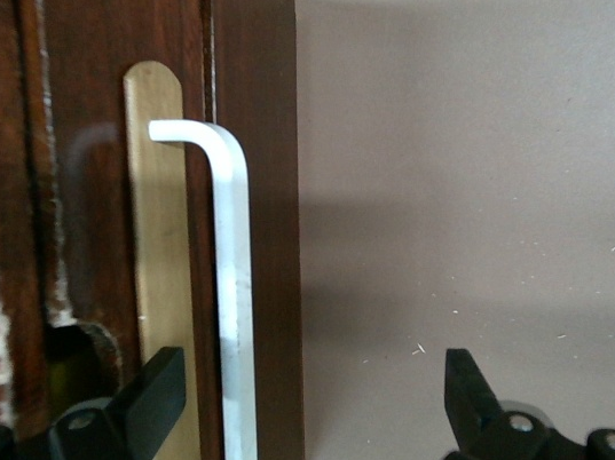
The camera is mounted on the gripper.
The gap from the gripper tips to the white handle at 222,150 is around 3.4 inches.
